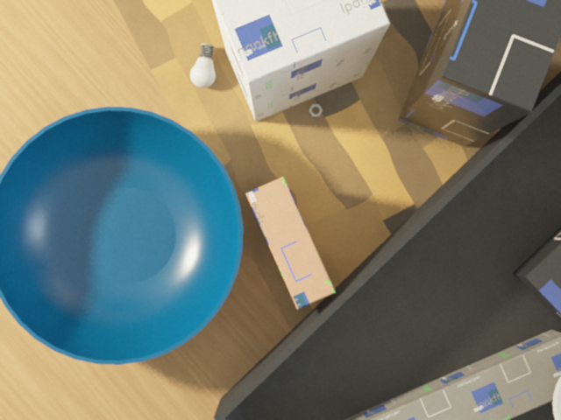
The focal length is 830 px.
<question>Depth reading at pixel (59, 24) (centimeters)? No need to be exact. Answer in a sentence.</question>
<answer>Pixel (59, 24) lies at roughly 69 cm from the camera.</answer>
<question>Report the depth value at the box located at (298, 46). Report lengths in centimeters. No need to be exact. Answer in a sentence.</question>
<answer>The box located at (298, 46) appears at a camera distance of 52 cm.</answer>
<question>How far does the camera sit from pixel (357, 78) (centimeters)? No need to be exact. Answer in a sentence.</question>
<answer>Seen from the camera, pixel (357, 78) lies at a depth of 68 cm.</answer>
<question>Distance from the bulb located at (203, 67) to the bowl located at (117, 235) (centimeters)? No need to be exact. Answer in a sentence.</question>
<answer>The direct distance between the bowl located at (117, 235) and the bulb located at (203, 67) works out to 16 cm.</answer>
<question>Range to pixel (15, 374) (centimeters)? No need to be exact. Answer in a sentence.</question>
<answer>The estimated depth of pixel (15, 374) from the camera is 68 cm.</answer>
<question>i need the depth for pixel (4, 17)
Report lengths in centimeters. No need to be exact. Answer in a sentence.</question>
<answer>Measured from the camera, pixel (4, 17) is 69 cm away.</answer>
